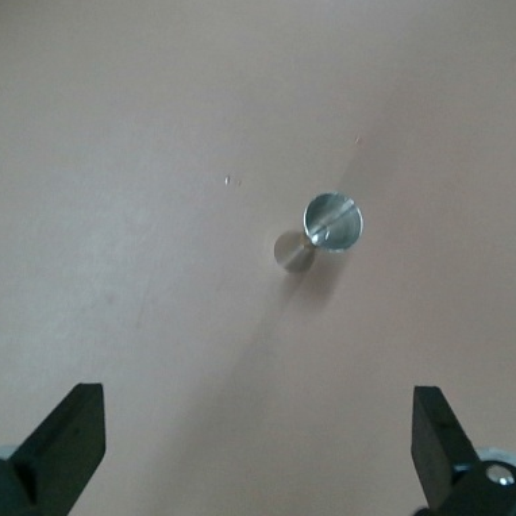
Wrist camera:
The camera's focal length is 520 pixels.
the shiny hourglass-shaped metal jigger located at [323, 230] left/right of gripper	right
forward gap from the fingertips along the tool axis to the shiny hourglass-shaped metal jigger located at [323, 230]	10 in
